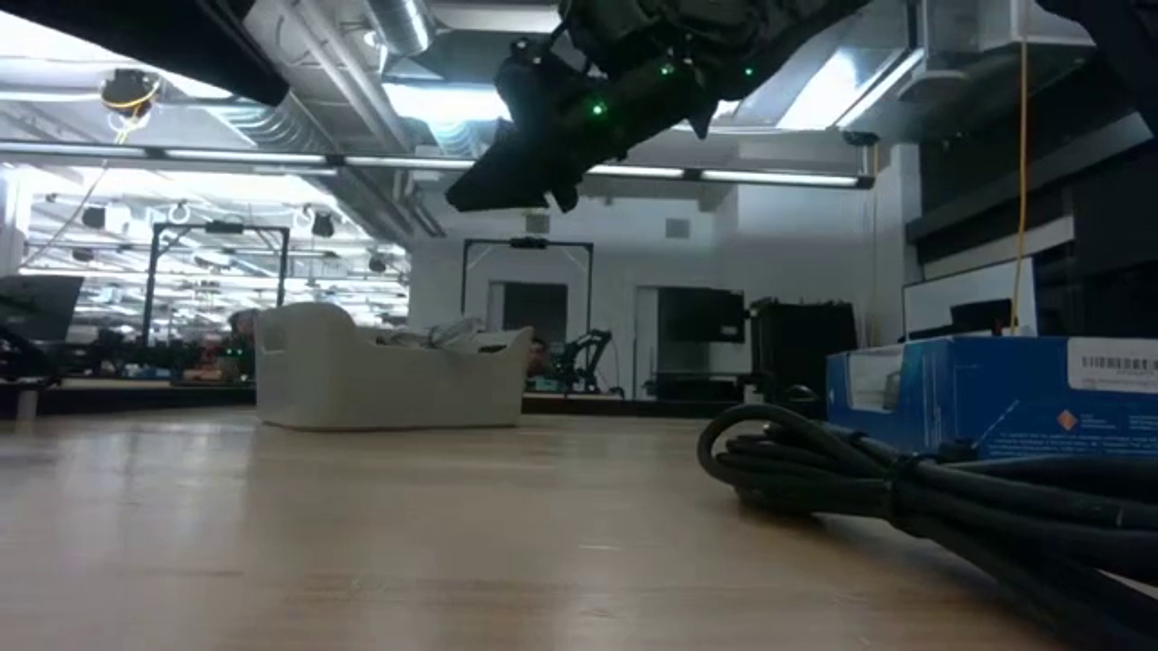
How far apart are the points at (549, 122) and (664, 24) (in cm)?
14.6
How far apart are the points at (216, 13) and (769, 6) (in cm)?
36.7
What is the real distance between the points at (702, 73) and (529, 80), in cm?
15.8
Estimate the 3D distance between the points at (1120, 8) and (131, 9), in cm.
56.4
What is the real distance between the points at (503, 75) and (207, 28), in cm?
21.4
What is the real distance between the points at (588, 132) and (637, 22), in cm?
9.6
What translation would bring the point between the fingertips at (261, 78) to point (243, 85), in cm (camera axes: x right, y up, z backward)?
-0.2, -0.6, 0.8
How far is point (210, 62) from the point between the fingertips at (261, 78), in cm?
1.7
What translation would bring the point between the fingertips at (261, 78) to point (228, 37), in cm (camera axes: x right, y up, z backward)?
-0.4, 0.9, 1.4
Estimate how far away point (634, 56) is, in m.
0.481
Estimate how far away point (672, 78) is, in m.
0.449
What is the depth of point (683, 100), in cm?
45.7
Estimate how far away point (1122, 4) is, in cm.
39.6
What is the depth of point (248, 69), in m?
0.209
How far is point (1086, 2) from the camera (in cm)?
41.8
